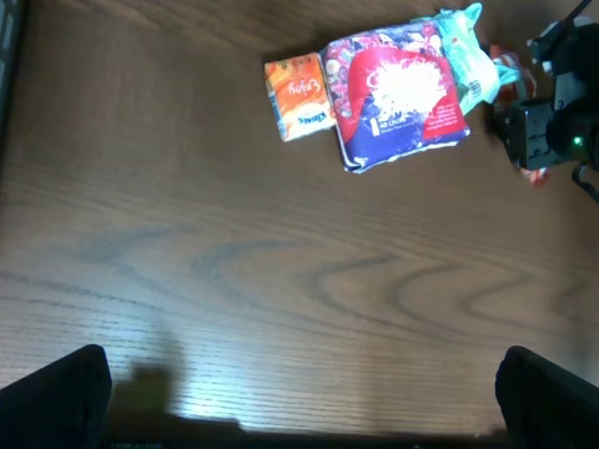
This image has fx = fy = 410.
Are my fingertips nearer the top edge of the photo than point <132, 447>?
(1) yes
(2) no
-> 1
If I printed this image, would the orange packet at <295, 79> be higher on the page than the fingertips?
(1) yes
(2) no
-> 1
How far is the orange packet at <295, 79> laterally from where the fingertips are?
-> left: 7 mm
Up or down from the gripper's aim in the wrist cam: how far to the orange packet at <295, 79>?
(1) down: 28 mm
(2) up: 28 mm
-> 2
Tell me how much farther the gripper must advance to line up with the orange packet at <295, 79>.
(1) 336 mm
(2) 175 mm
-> 1
